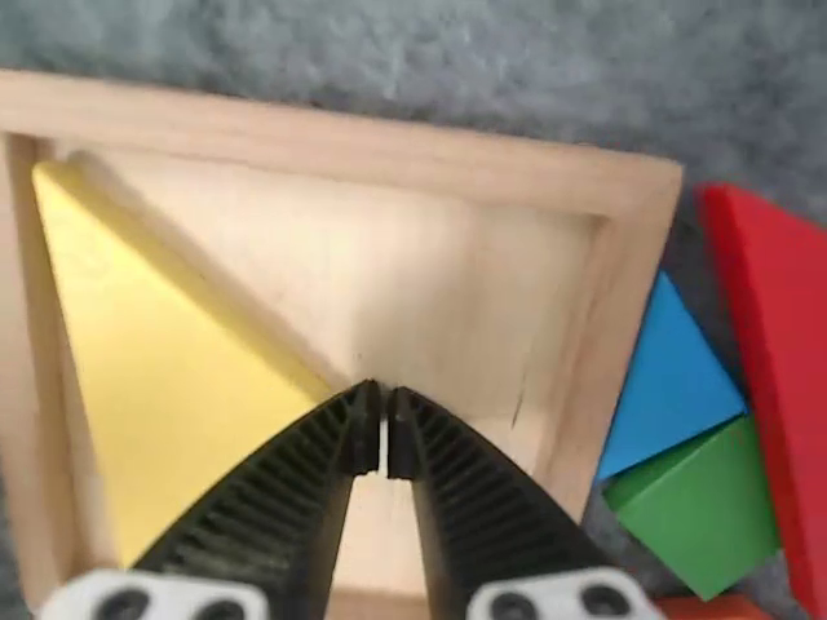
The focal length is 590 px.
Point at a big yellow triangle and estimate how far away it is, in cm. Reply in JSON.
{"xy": [157, 350], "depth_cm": 12.0}
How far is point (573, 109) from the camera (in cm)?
10.5
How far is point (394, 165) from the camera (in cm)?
10.1
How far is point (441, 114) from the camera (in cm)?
10.6
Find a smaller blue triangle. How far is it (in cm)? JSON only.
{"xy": [666, 380], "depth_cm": 11.6}
